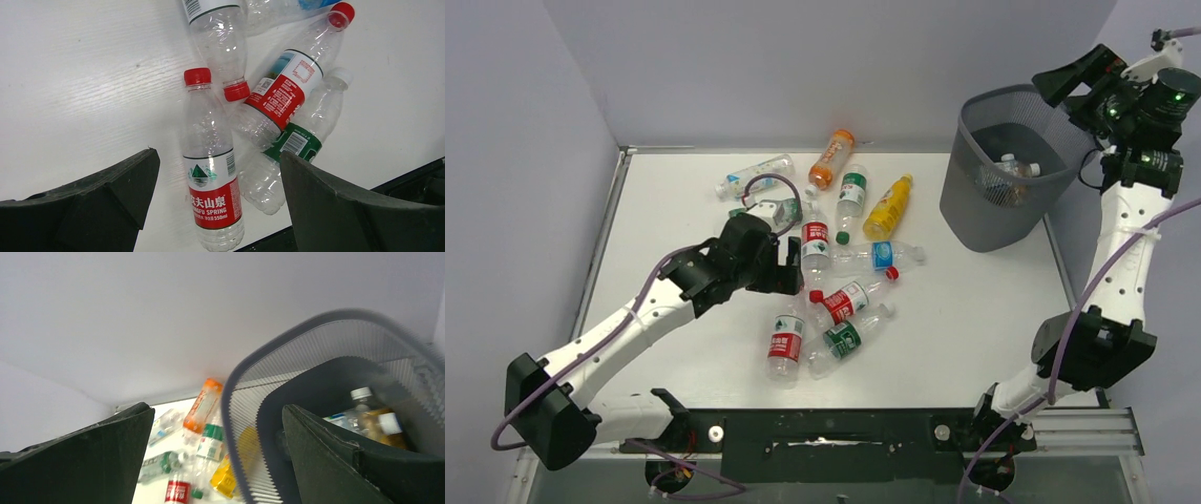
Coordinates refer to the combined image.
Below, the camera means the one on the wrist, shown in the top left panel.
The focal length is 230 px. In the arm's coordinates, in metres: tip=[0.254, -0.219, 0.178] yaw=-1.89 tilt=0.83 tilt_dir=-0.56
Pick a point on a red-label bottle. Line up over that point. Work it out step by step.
Red-label bottle: at (212, 178)
Spot straight below the gripper: (197, 133)
Error right in the picture ≈ 0.016 m
Error up in the picture ≈ -0.052 m
Picture right, in the arm's axes = (cos(yaw), sin(yaw)) = (cos(-1.89), sin(-1.89)) = (-0.314, -0.949)
Picture up, in the arm's axes = (-sin(yaw), cos(yaw)) = (0.949, -0.314)
Move = error right · picture right + error up · picture up = 0.016 · (-0.314, -0.949) + (-0.052) · (0.949, -0.314) = (-0.054, 0.001) m
Target = tip + move = (0.254, -0.219) + (-0.054, 0.001) = (0.200, -0.218) m
Distance to move = √((-0.054)² + 0.001²) = 0.054 m
Lined up before the move (within 0.02 m)? 0.054 ≥ 0.02, so no
